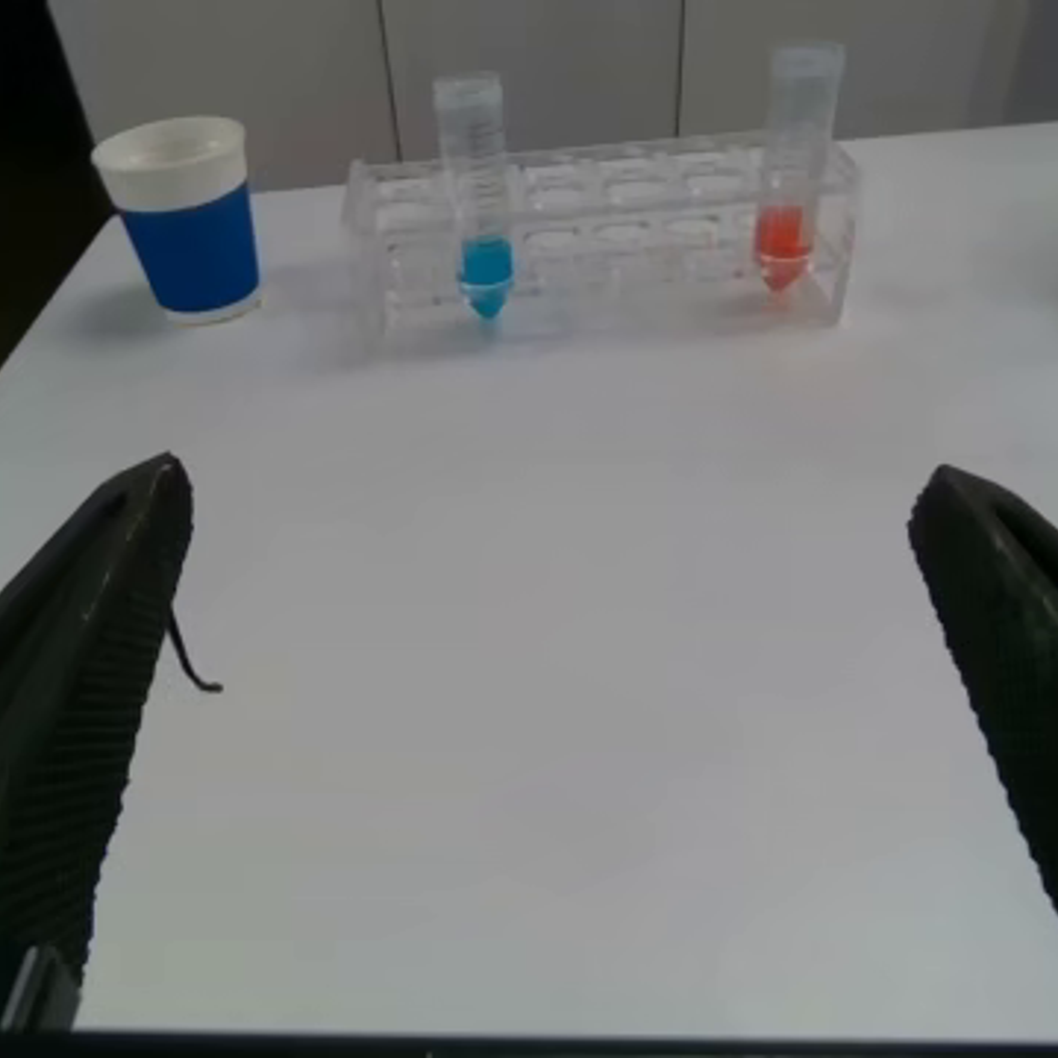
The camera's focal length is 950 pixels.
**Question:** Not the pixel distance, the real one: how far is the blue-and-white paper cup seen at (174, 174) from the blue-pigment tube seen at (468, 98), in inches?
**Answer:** 5.9

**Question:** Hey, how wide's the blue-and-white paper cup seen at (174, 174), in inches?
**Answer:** 2.5

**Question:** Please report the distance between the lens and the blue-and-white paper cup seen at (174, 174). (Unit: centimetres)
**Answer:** 46.6

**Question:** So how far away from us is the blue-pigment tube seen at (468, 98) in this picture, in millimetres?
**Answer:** 434

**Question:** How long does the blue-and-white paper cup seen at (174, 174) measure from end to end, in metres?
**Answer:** 0.105

